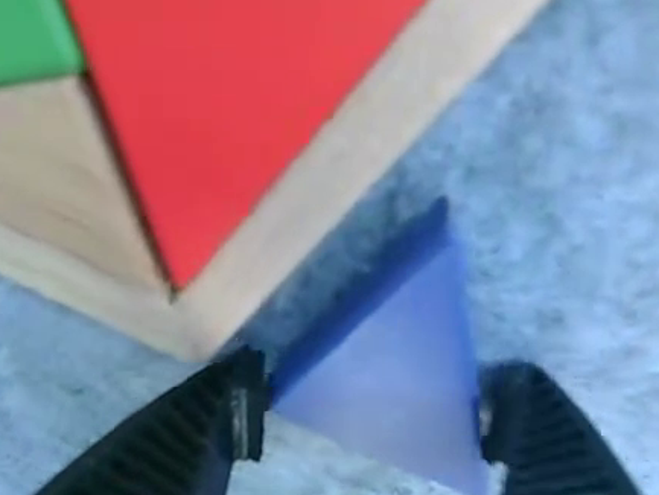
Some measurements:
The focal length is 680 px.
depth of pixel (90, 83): 0.07 meters
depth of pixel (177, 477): 0.09 meters
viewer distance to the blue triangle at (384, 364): 0.10 meters
